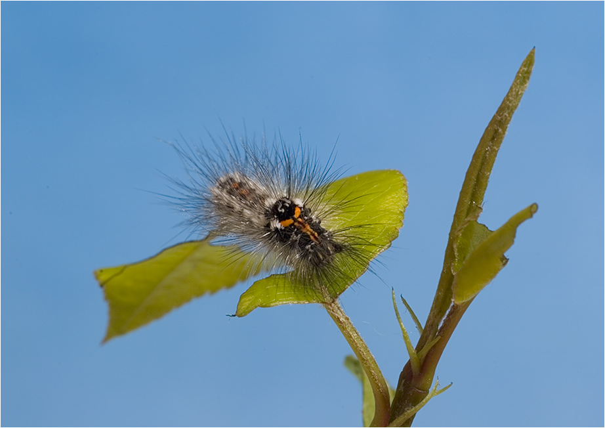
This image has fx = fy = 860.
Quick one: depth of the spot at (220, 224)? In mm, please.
66 millimeters

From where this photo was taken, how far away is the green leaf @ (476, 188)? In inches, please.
1.9 inches

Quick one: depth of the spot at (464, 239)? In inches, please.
1.9 inches

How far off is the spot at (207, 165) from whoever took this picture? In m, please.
0.070 meters

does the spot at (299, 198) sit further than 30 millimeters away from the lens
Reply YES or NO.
YES

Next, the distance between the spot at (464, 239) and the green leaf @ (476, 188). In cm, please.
0.3 centimeters

